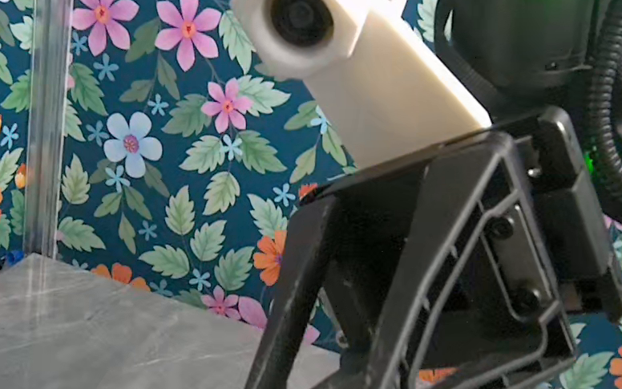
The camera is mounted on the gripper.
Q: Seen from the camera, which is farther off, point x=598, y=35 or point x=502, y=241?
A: point x=598, y=35
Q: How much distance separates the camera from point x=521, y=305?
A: roughly 6.2 inches
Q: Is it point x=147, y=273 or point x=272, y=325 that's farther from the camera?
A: point x=147, y=273
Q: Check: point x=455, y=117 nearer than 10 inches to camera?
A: yep
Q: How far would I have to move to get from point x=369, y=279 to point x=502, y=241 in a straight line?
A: roughly 1.9 inches
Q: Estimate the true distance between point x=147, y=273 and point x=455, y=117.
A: roughly 28.5 inches
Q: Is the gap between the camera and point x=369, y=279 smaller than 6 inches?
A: nope
